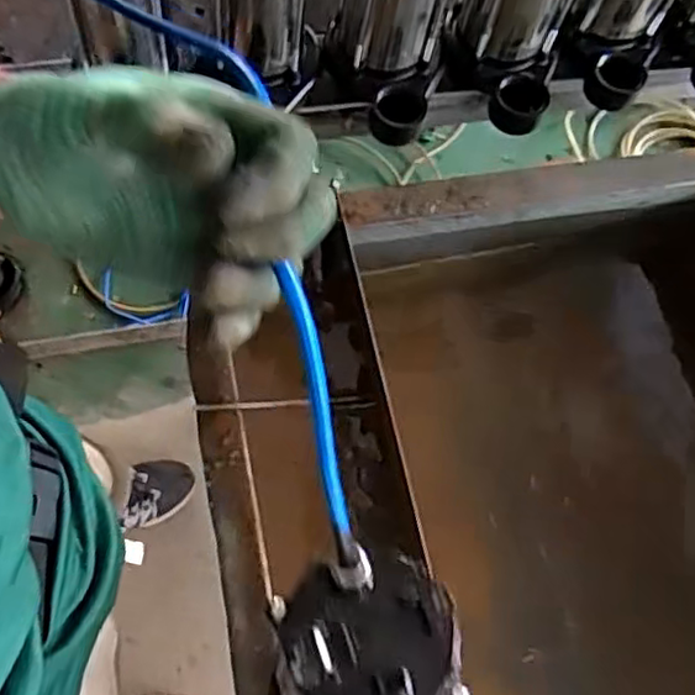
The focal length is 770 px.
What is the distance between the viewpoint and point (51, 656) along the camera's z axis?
1.346 ft

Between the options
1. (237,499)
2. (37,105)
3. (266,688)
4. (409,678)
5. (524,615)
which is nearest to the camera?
(37,105)

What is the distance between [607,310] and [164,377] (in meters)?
0.882

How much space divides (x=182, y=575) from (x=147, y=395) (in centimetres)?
33.6

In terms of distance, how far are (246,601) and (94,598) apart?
18.2 centimetres

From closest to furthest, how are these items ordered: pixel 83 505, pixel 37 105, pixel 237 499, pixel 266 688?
pixel 37 105, pixel 83 505, pixel 266 688, pixel 237 499

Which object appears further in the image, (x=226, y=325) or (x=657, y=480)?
(x=657, y=480)

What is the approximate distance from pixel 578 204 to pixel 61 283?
3.484 feet

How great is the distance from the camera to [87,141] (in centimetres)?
26.9

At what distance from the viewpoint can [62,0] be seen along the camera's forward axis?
2.566 feet

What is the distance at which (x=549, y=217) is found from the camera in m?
0.796

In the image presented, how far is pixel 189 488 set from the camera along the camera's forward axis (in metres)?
1.370

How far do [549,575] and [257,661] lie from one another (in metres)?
0.366

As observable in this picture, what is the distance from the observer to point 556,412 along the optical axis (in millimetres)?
846

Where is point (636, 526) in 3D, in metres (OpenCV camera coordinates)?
(0.300, 0.185, 0.830)

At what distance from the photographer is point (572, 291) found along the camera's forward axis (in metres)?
0.877

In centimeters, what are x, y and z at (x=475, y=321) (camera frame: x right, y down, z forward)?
(14.1, -3.1, 85.8)

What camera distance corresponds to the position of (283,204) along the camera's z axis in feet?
0.931

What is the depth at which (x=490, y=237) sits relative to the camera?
0.807 m

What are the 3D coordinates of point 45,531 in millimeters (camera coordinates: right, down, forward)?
(-166, 100, 420)

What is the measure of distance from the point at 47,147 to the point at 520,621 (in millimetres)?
696

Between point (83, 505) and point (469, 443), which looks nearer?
point (83, 505)

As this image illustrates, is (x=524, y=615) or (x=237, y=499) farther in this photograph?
(x=524, y=615)
